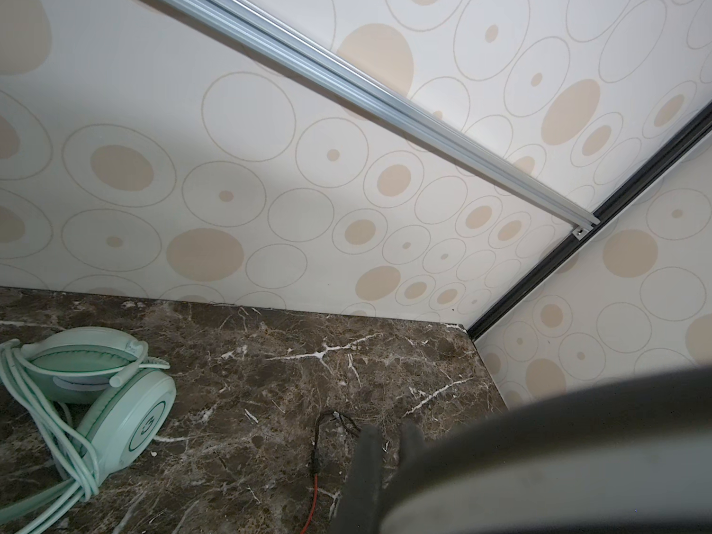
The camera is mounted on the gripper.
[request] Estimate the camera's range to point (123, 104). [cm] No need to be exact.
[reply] About 36 centimetres.
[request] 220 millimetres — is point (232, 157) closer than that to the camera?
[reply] No.
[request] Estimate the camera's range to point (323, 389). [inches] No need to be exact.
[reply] About 23 inches.
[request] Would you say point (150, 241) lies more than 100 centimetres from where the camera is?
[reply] No.
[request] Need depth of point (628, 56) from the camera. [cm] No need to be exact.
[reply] About 44 centimetres.
